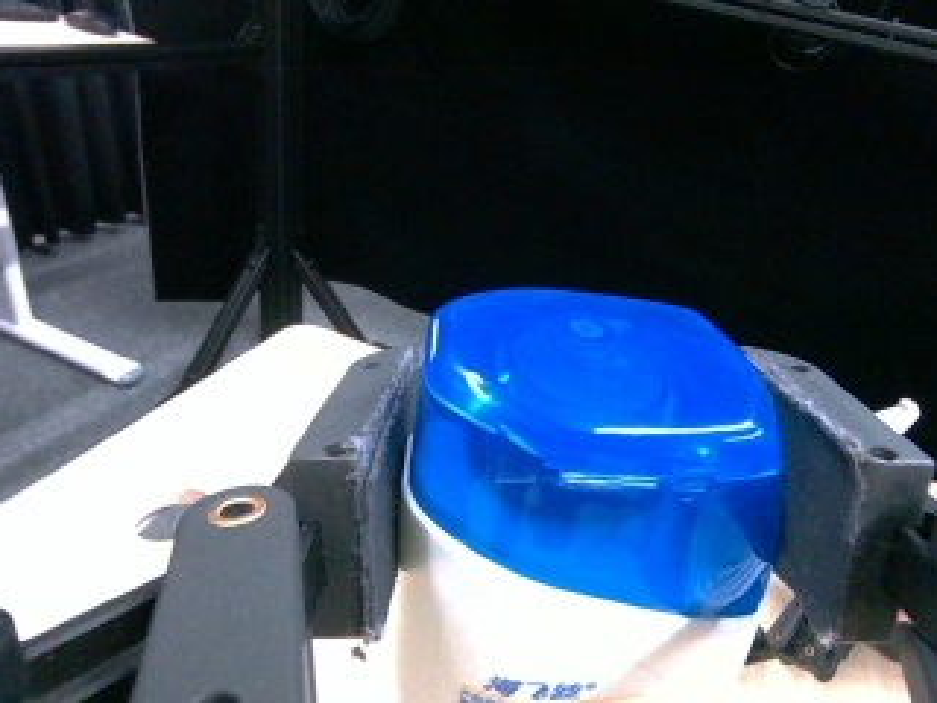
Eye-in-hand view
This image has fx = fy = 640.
Operator: For my lab report, what is the width of the blue cap at pixel <595, 464>? Answer in cm. Number only.
Robot: 4.6
